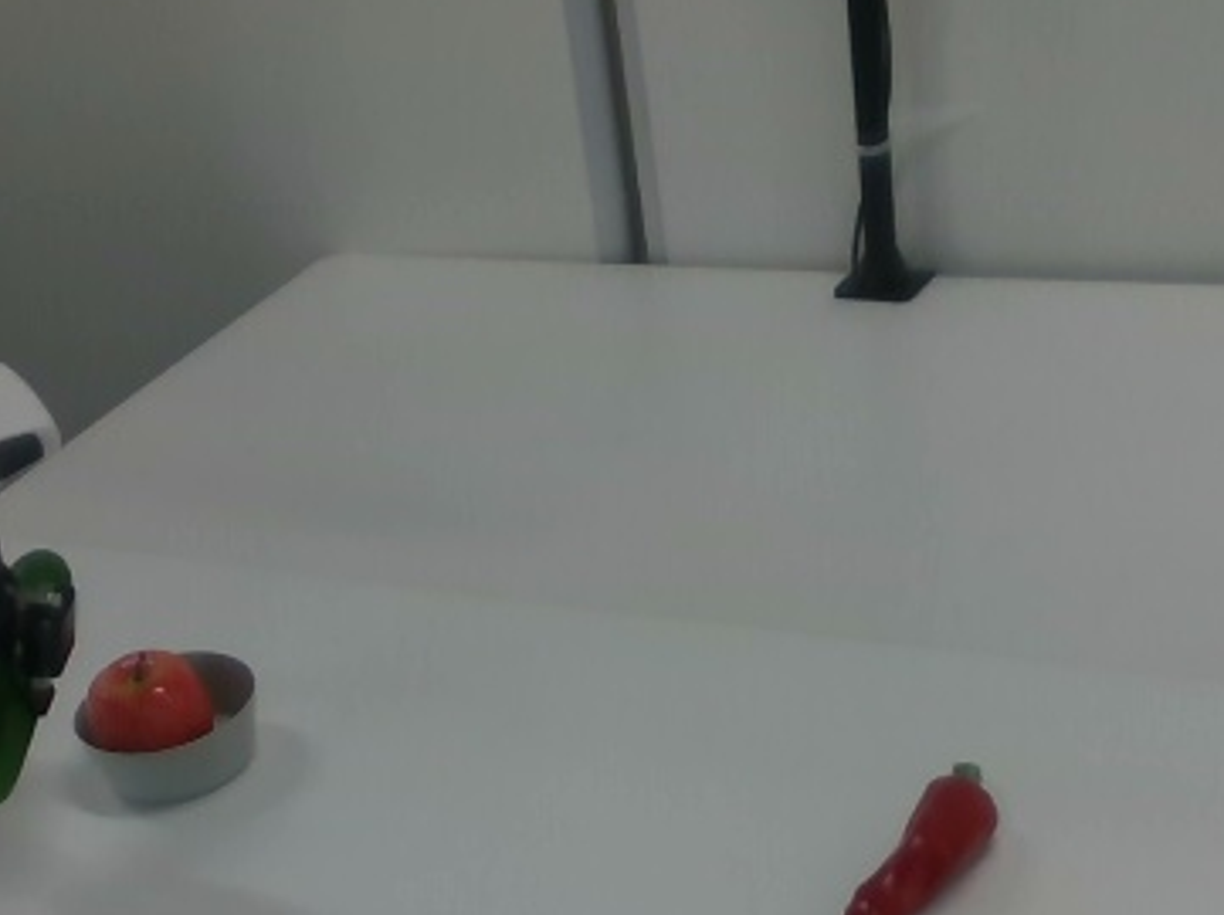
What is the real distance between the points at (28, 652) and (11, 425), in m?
0.166
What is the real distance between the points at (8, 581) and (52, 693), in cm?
9.8
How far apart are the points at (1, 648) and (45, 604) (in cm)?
4.4
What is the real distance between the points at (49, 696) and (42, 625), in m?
0.079
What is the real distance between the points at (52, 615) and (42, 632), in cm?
1.7
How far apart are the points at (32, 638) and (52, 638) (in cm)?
4.3
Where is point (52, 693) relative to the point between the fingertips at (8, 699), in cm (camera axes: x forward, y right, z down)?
-1.4, 3.0, -0.4
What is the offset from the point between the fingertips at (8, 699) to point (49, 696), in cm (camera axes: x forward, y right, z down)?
-2.2, 3.1, -0.2
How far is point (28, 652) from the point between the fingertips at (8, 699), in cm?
5.8
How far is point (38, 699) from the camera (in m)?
1.226
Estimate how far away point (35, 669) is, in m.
1.201
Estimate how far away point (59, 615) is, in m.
1.155
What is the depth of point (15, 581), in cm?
115.8
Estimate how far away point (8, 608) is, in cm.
115.3
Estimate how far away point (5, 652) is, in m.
1.178
